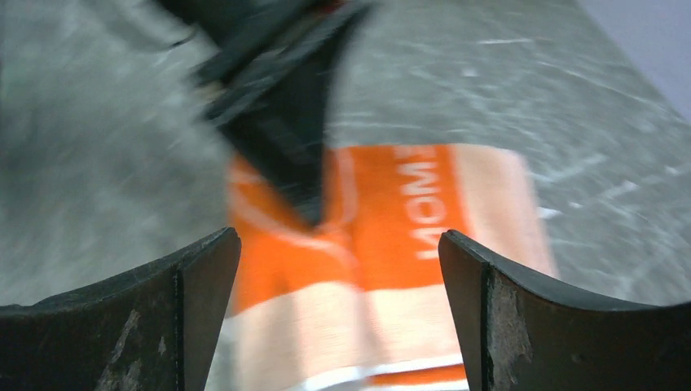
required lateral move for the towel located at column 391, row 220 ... Right
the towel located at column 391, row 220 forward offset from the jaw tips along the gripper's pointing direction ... 75 mm
